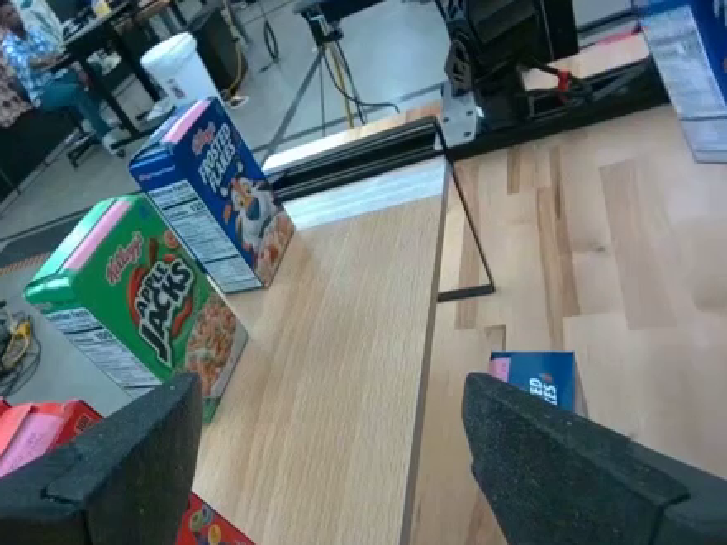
<question>Moving sideways, through which edge could the red cereal box at x=37, y=426 leave the frame only after the longer trip: right or left?</question>
<answer>Right.</answer>
<question>For the red cereal box at x=37, y=426 to come late in a sideways sweep across the picture, which side should the sweep start on, left or right?</question>
<answer>Right.</answer>
